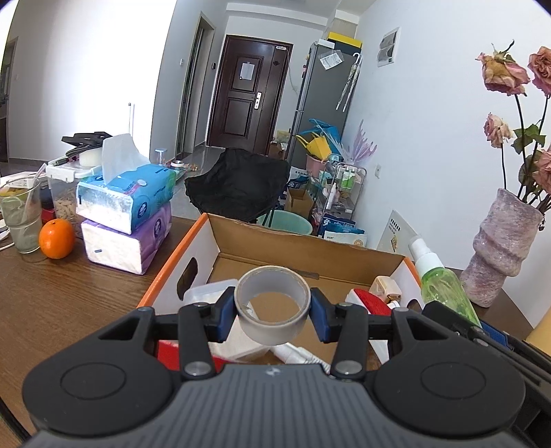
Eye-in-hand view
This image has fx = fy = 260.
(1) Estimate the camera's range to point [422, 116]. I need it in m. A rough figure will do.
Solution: Estimated at 1.14 m.
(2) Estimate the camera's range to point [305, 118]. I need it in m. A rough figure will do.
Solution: Estimated at 2.59 m.
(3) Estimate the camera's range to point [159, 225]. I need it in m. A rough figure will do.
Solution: Estimated at 0.36 m.
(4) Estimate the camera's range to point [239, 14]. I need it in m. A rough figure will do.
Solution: Estimated at 3.16 m.
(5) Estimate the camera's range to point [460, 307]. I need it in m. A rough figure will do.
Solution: Estimated at 0.13 m.
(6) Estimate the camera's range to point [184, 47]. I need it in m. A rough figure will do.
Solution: Estimated at 2.26 m.
